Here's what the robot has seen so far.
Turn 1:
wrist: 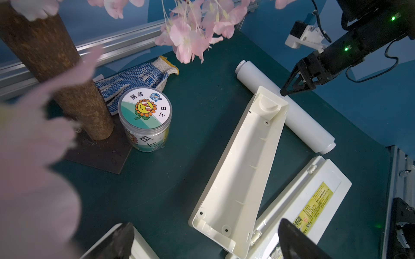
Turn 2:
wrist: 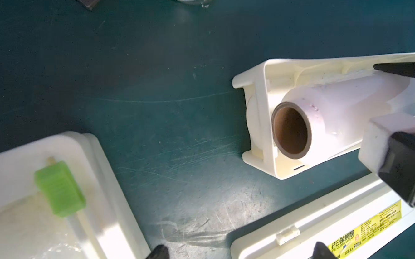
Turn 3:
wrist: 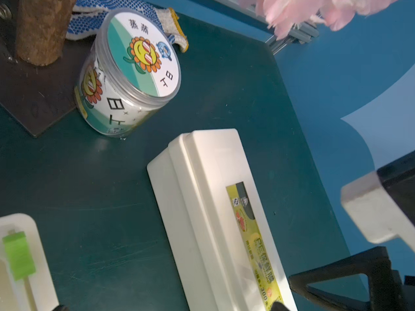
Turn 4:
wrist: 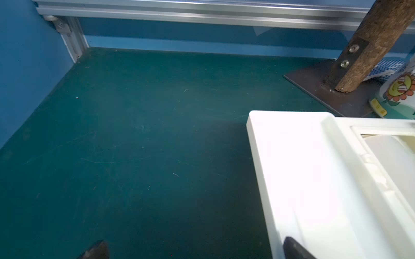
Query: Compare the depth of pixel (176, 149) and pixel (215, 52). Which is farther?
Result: pixel (215, 52)
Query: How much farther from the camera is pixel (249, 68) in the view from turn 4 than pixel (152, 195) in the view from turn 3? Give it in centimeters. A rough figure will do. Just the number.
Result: 11
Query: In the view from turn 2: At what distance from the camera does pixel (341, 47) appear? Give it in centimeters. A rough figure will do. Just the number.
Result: 25
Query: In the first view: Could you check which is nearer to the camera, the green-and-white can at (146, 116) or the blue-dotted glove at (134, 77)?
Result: green-and-white can
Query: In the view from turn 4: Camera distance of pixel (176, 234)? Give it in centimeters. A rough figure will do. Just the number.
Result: 16
